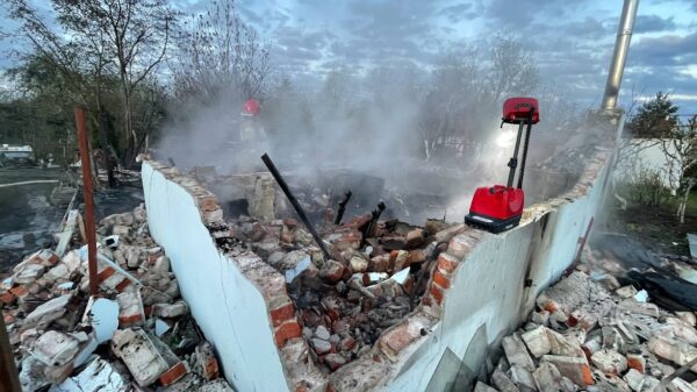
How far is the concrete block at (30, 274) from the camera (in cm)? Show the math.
Opposite edges: (15, 284), (42, 264)
Physical size ≈ 38.9 cm
Size in pixels = √((42 − 15)² + (284 − 264)²) = 34 px
Focal length ≈ 320 px
Distance = focal length × physical size ÷ size in pixels = 320 × 38.9 ÷ 34 = 366.1 cm
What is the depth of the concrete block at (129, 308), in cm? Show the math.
Opposite edges: (127, 291), (133, 326)
Physical size ≈ 34.2 cm
Size in pixels = √((133 − 127)² + (326 − 291)²) = 36 px
Distance = focal length × physical size ÷ size in pixels = 320 × 34.2 ÷ 36 = 304.0 cm
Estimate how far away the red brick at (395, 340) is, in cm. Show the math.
Opposite edges: (376, 358), (418, 321)
Physical size ≈ 35.7 cm
Size in pixels = √((418 − 376)² + (358 − 321)²) = 56 px
Distance = focal length × physical size ÷ size in pixels = 320 × 35.7 ÷ 56 = 204.0 cm
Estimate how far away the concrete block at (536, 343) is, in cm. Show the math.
Opposite edges: (532, 329), (544, 355)
Physical size ≈ 27.1 cm
Size in pixels = √((544 − 532)² + (355 − 329)²) = 29 px
Distance = focal length × physical size ÷ size in pixels = 320 × 27.1 ÷ 29 = 299.0 cm
